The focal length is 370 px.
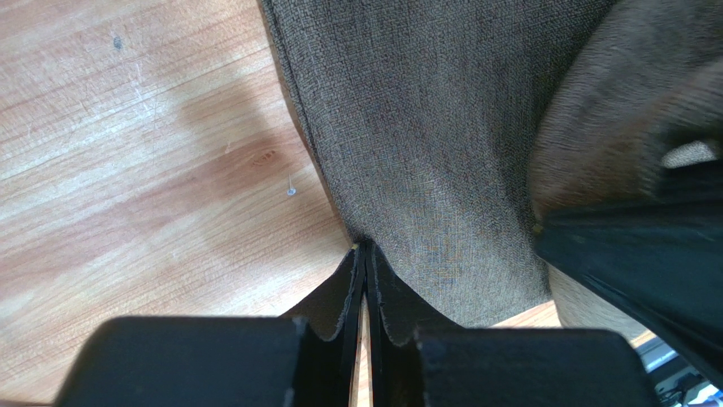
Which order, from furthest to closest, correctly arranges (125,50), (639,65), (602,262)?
1. (639,65)
2. (125,50)
3. (602,262)

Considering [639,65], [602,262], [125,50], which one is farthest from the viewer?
[639,65]

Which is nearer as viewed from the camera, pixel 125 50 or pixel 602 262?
pixel 602 262

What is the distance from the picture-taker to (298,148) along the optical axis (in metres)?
0.125

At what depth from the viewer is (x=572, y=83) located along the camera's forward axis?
4.99 inches

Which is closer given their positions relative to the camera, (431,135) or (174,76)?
(174,76)

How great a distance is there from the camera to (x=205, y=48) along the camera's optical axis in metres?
0.103

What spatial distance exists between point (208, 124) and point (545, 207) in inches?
3.93

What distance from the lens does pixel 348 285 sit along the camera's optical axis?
0.099 metres

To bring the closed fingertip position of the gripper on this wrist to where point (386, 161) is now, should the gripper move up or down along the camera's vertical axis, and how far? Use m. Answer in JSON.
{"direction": "up", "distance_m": 0.036}

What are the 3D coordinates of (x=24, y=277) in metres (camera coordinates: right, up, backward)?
(-0.109, -0.022, -0.115)

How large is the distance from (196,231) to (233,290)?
1.17 inches

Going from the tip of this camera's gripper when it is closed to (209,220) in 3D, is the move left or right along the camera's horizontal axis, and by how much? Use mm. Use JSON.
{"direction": "left", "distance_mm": 54}

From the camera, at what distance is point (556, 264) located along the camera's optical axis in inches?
3.48

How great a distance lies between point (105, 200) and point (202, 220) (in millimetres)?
29

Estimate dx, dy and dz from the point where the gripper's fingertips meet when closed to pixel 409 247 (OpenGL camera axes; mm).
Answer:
(19, 1, -11)

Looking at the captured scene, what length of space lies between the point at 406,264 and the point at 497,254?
0.050 metres

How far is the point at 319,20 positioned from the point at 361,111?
0.031 metres

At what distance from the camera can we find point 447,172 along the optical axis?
148mm

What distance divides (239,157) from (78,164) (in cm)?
4.5

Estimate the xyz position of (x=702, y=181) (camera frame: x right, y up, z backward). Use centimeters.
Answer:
(6.0, 0.5, -6.4)

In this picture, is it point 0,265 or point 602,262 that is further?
point 0,265

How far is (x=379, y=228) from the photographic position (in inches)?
5.88

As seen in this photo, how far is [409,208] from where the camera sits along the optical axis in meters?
0.150

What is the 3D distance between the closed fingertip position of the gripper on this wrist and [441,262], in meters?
0.042

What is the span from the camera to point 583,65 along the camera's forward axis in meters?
0.128

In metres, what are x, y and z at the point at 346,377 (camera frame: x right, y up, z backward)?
(-0.003, -0.023, -0.050)
